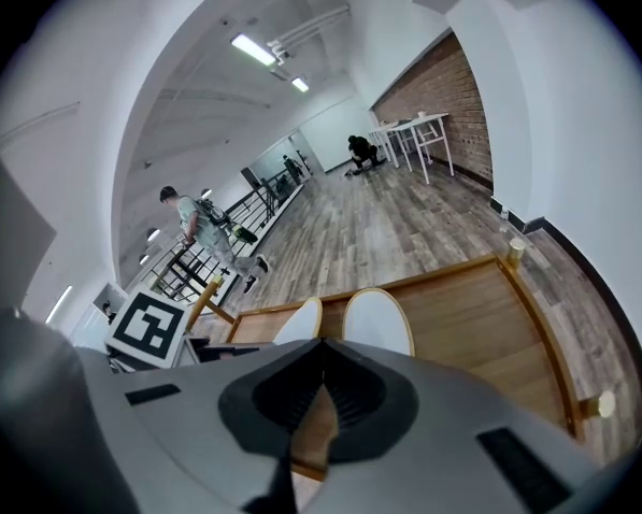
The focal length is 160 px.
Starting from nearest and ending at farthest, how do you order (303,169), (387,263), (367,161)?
(387,263) → (367,161) → (303,169)

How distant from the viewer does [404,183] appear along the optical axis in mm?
2034

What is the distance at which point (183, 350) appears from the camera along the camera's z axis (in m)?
0.10

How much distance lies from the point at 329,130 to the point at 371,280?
16.318ft

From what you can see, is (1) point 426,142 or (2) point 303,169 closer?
(1) point 426,142

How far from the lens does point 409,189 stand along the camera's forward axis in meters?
1.85

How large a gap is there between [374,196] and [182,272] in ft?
9.99

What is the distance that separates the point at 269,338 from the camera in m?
0.34

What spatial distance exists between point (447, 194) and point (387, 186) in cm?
98.7

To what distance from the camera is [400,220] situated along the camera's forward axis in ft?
4.89

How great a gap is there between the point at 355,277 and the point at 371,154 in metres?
3.30

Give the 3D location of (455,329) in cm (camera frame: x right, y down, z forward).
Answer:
(18.2, 9.8, 17.1)

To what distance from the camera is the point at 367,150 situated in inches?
125.80

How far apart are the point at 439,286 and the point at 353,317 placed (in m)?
0.15

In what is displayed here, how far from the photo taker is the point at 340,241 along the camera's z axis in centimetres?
179.4

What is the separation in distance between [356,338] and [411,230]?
53.96 inches

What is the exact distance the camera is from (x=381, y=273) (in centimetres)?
117.1

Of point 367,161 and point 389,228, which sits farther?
point 367,161

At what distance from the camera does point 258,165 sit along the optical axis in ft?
15.17

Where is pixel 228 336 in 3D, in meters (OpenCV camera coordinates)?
(-0.267, 0.226, 0.406)

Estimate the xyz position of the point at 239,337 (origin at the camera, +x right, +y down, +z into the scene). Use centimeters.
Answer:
(-22.7, 22.0, 39.7)

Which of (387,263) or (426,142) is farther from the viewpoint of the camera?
(426,142)

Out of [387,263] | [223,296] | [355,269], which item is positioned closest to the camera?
[387,263]
